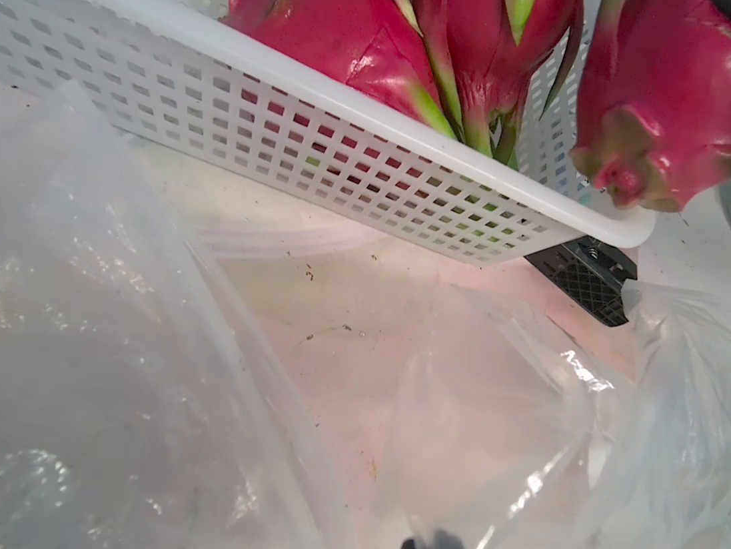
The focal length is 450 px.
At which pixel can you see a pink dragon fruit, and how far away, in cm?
[684, 90], 14.1 cm

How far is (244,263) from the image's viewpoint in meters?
0.241

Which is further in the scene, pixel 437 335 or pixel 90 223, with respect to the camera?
pixel 437 335

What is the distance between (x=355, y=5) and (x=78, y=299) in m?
0.170

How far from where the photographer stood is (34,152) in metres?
0.229

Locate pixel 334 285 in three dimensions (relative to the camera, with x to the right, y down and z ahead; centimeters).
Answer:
(-1.6, 0.6, 25.4)

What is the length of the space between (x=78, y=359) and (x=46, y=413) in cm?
2.1

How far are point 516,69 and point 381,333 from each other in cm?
15.1

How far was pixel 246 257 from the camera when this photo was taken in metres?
0.243

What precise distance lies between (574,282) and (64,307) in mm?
296

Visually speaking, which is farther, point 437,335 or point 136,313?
point 437,335

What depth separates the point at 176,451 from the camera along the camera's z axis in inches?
7.76

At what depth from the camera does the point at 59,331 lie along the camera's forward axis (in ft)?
0.664

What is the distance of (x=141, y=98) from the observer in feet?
0.702

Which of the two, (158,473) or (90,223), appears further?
(90,223)

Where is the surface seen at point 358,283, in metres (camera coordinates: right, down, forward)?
(-0.002, 0.006, 0.260)

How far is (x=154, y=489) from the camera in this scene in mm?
189

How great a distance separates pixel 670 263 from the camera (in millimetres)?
387

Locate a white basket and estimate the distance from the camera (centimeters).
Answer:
[288, 67], 16.6 centimeters
